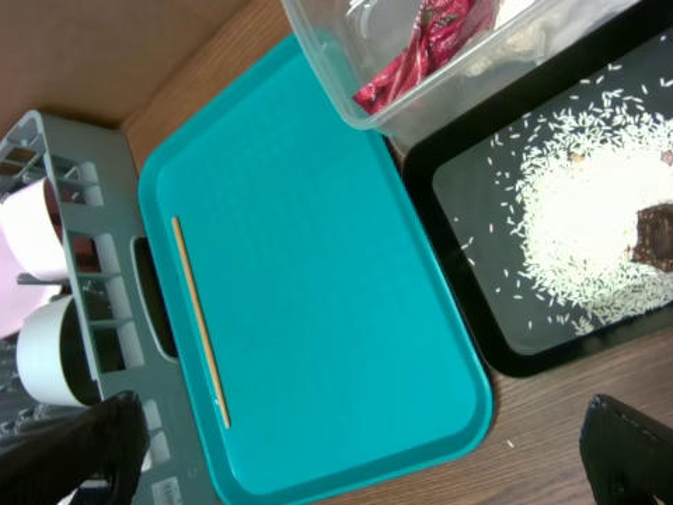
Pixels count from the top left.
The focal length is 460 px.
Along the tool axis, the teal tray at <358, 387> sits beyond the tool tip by 24 centimetres.
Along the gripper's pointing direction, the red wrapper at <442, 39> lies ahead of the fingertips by 28 centimetres.
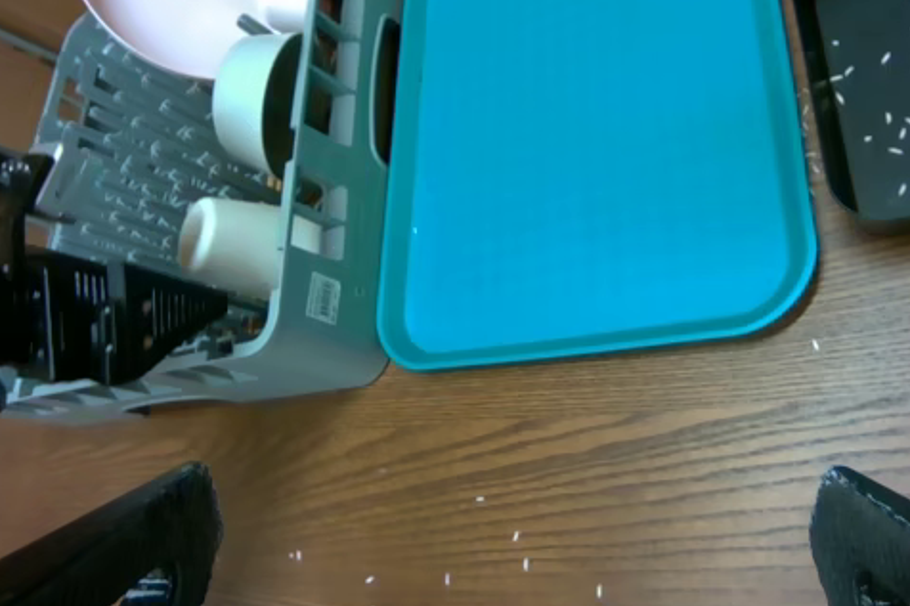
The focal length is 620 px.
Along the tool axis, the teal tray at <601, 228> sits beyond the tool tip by 31 centimetres.
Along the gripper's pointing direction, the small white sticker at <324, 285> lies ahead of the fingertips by 31 centimetres.
